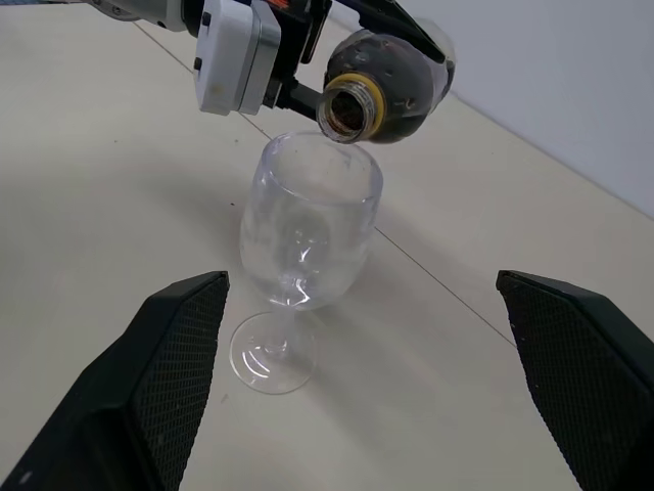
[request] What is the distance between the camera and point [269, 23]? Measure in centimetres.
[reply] 17.8 centimetres
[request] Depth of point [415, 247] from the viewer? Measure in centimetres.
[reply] 42.6 centimetres
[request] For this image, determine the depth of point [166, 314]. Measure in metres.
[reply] 0.072 metres
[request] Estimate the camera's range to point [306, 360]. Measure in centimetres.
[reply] 30.9 centimetres
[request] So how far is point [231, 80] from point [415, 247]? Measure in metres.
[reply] 0.289 metres
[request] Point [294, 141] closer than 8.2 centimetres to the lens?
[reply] no
